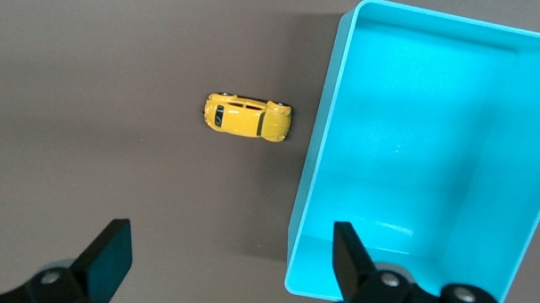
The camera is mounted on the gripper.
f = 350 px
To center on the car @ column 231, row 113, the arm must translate left.
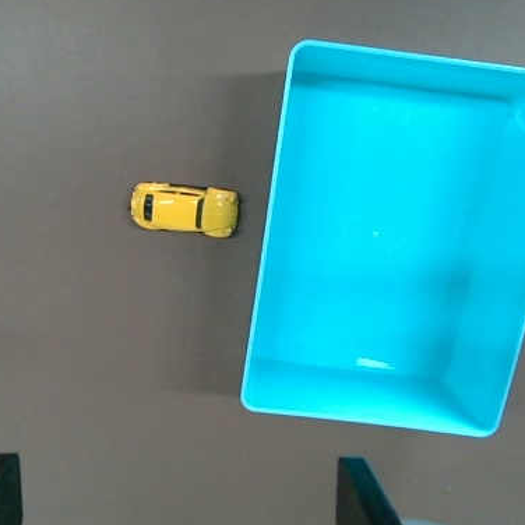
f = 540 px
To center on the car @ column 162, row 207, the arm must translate left.
